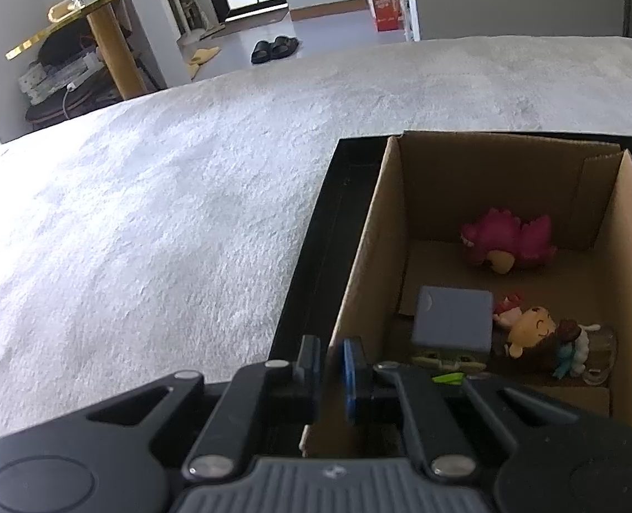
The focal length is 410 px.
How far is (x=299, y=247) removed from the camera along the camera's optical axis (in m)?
0.33

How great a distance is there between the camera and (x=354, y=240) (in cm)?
31.1

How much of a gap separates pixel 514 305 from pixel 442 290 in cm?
4.4

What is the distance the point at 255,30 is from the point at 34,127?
67.86 inches

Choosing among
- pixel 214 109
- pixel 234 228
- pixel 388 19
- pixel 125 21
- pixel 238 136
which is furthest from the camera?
pixel 388 19

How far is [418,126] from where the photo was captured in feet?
1.44

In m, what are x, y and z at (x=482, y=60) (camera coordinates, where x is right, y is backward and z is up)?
(0.245, -0.523, 0.290)

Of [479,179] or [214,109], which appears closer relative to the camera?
[479,179]

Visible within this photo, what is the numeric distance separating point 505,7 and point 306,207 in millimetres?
1414

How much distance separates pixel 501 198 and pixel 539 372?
111 mm

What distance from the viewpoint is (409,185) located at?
0.849 ft

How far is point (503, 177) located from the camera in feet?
0.76

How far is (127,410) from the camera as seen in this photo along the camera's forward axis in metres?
0.08

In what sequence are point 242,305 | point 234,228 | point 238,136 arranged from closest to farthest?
1. point 242,305
2. point 234,228
3. point 238,136

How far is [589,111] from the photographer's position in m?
0.39

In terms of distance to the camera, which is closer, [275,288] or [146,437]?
[146,437]

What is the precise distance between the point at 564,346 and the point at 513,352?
3.1 centimetres

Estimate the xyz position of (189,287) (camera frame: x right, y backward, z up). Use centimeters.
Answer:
(-10.5, -33.1, -2.6)

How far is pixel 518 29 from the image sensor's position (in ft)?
4.15

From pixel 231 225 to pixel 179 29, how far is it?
3049 millimetres

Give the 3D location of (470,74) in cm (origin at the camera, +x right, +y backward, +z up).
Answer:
(21.4, -50.2, 25.3)

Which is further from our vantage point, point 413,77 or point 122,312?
point 413,77

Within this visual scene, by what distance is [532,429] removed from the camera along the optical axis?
0.208ft
